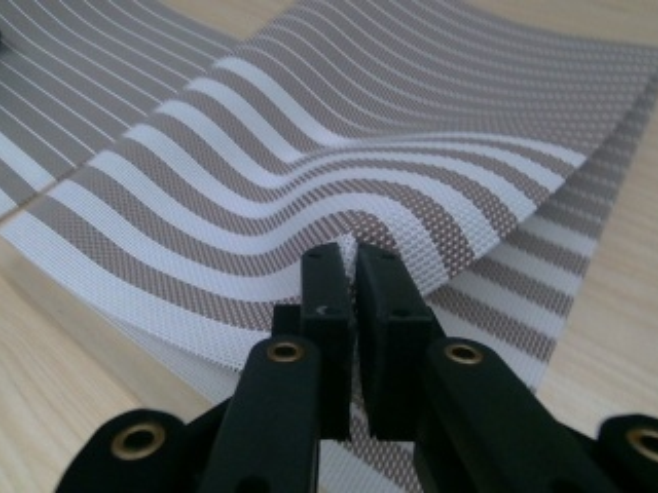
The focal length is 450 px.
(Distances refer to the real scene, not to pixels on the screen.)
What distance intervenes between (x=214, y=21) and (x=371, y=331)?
0.303 meters

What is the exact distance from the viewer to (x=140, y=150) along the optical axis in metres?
0.205

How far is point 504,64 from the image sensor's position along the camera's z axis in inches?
11.26

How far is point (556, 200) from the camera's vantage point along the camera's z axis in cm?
21.8

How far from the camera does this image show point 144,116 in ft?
0.837

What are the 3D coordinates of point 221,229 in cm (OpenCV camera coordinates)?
(-4.9, -0.8, 20.1)

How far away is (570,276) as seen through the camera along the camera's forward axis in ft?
0.642

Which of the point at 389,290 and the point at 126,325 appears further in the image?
the point at 126,325

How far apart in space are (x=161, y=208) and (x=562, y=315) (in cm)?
17.8

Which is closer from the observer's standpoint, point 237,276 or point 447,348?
point 447,348

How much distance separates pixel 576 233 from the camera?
0.208m

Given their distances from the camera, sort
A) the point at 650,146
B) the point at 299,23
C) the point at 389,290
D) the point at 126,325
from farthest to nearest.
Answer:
the point at 299,23
the point at 650,146
the point at 126,325
the point at 389,290

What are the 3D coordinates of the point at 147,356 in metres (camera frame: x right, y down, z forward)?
(-0.073, 0.044, 0.175)

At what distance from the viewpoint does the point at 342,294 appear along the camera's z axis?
0.085 meters

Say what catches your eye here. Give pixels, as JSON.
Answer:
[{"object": "folded placemat", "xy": [360, 155]}]

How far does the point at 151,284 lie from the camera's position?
0.602ft

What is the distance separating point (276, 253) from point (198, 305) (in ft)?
0.125

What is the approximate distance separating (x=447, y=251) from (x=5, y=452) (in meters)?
0.171
